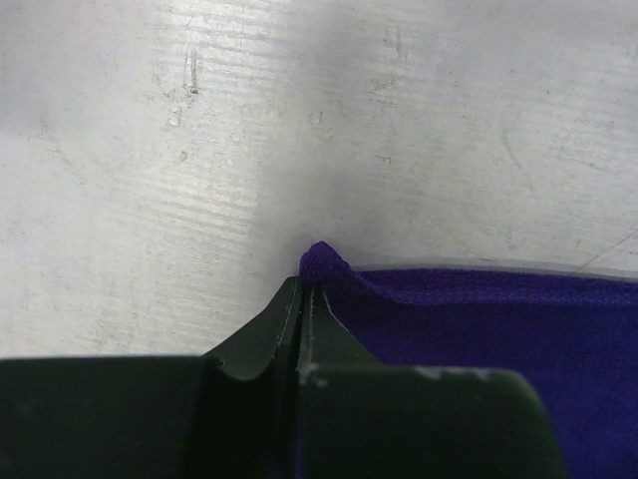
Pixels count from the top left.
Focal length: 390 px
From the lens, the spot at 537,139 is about 13.0 centimeters away.
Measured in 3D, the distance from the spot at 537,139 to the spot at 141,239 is 14.5 centimeters.
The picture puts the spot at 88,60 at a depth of 12.2 centimeters.
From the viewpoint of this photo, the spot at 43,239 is 14.7 centimeters away.
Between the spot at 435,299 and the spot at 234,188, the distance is 8.6 centimeters.
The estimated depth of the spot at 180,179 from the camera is 13.7 centimeters.
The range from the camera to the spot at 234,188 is 13.8 centimeters.
